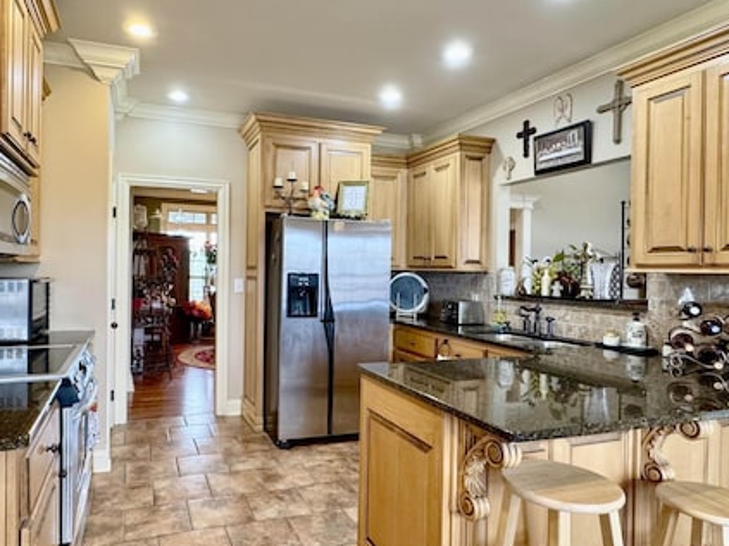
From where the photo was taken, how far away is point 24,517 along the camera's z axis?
117cm

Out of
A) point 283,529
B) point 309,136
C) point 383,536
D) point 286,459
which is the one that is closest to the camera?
point 383,536

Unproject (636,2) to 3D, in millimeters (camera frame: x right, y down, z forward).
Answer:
(1344, -1365, 2696)

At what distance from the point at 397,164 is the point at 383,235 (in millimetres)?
1204

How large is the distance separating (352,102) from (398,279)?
5.57 feet

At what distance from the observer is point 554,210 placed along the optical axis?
4579 mm

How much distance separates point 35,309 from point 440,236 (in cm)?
320

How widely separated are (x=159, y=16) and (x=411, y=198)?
2863 millimetres

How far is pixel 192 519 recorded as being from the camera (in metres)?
2.54

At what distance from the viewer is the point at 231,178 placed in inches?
170

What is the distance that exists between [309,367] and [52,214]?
2065 mm

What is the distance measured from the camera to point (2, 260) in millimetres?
2491

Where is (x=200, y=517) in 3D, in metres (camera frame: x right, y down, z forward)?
(-0.88, 1.30, 2.57)

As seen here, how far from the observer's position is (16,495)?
3.66ft

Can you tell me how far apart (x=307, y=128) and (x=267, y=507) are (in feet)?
9.42

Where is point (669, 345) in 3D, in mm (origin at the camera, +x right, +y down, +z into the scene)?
(1500, 361, 2723)

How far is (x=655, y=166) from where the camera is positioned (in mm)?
2661

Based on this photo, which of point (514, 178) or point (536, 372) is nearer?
point (536, 372)

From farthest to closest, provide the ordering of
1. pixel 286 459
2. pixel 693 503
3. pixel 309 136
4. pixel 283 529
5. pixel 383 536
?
pixel 309 136
pixel 286 459
pixel 283 529
pixel 383 536
pixel 693 503

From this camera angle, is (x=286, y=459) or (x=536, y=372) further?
(x=286, y=459)

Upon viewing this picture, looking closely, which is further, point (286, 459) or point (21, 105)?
point (286, 459)

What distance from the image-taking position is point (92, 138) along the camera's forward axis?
2958 millimetres

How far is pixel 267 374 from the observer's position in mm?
3948
